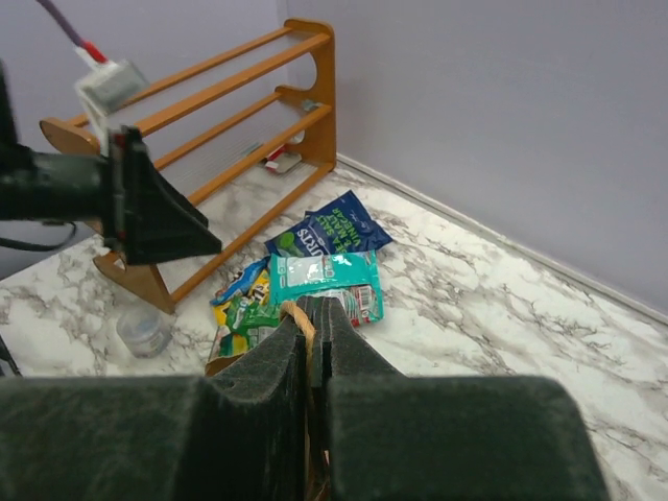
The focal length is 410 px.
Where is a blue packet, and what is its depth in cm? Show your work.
Location: (244, 279)
Edges: (217, 305), (269, 259)
Span in pixels = √((269 - 217)² + (305 - 259)²) = 69 px
Real span ≈ 10.9 cm
Depth = focal length · real span / span in pixels = 410 · 10.9 / 69 = 64.8 cm
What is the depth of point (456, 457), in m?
0.030
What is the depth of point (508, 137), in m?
0.673
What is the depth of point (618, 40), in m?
0.508
